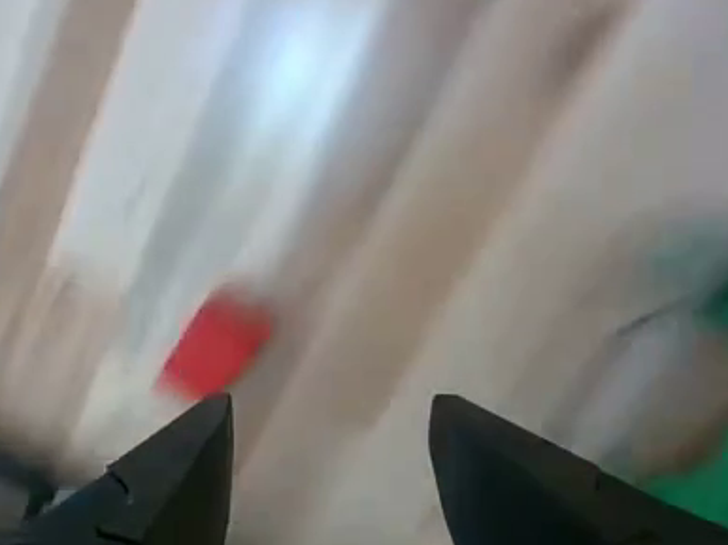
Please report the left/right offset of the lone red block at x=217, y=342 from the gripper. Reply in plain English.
The lateral shift required before the jaws line up with the lone red block at x=217, y=342 is 3.7 cm to the left.

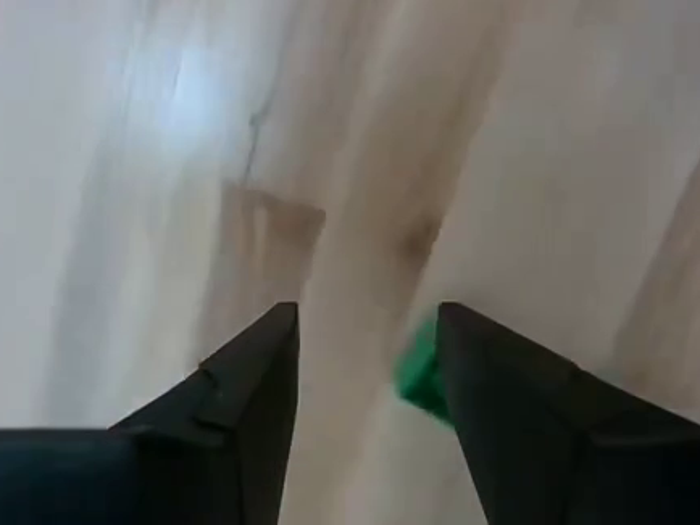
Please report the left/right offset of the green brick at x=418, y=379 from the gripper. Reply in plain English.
The lateral shift required before the jaws line up with the green brick at x=418, y=379 is 3.0 cm to the right.

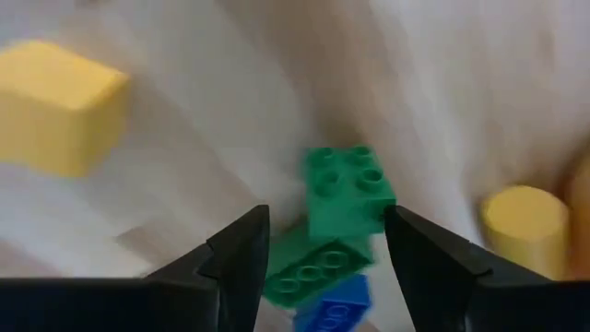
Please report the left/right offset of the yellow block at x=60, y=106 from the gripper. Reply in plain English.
The lateral shift required before the jaws line up with the yellow block at x=60, y=106 is 8.2 cm to the left.

